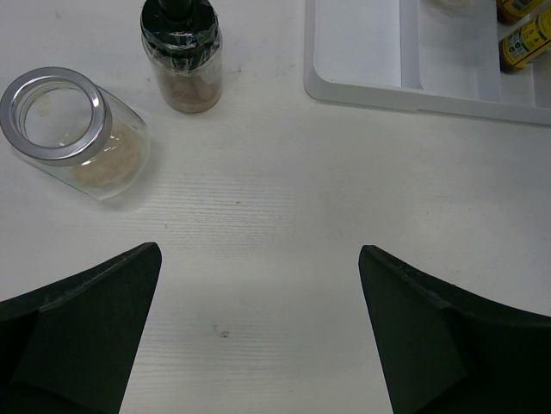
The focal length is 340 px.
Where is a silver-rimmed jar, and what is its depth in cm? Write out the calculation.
Pixel: (62, 122)
Edge pixels: (45, 172), (101, 88)
Apparent size = √((101 − 45)² + (172 − 88)²) = 101 px
True size ≈ 7.1 cm
Depth = focal length × true size / apparent size = 340 × 7.1 / 101 = 23.9 cm
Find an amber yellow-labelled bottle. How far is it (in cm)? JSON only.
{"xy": [525, 45], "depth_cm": 37.3}
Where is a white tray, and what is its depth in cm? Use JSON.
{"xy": [405, 55], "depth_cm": 39.0}
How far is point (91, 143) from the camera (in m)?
0.228
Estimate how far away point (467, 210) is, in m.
0.384
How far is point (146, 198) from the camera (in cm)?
32.9
